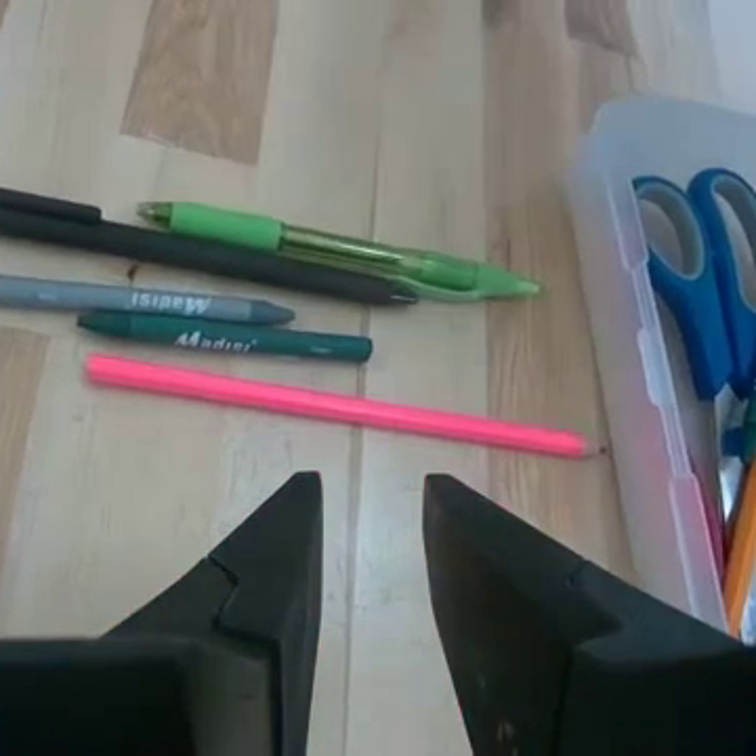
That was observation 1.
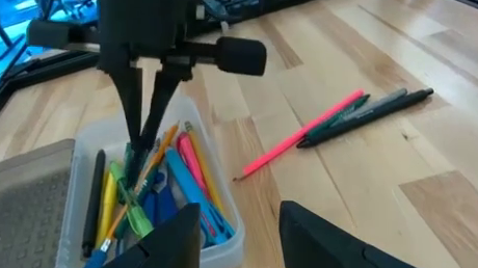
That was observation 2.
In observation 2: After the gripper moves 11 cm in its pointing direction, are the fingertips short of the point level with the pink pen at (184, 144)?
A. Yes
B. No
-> A
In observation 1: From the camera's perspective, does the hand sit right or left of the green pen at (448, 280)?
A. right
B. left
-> B
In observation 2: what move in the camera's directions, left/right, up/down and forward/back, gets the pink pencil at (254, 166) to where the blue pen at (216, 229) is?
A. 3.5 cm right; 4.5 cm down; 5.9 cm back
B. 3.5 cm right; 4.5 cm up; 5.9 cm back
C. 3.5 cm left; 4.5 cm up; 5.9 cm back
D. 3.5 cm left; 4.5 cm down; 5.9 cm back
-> D
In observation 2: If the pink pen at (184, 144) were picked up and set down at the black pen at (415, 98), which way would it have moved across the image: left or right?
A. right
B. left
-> A
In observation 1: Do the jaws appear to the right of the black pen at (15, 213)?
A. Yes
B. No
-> A
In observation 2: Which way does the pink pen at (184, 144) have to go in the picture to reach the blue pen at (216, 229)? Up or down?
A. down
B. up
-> A
